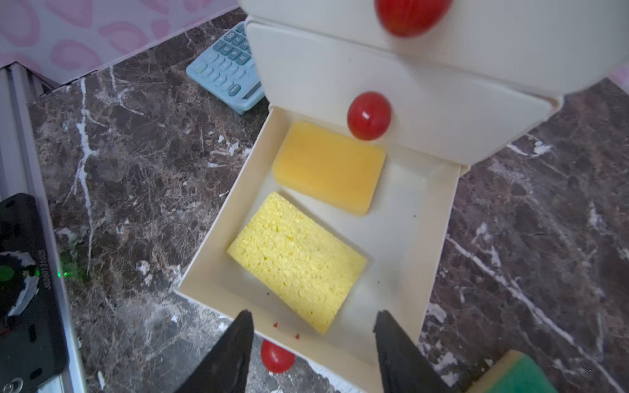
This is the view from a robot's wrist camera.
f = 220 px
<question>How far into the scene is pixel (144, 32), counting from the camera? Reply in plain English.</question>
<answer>Somewhere near 385 millimetres.</answer>
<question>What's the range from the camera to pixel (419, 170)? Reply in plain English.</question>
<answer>That's 256 millimetres.</answer>
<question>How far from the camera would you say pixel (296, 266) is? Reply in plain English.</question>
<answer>It's 219 millimetres away.</answer>
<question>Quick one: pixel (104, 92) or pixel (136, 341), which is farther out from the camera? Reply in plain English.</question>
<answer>Pixel (104, 92), it's more distant.</answer>
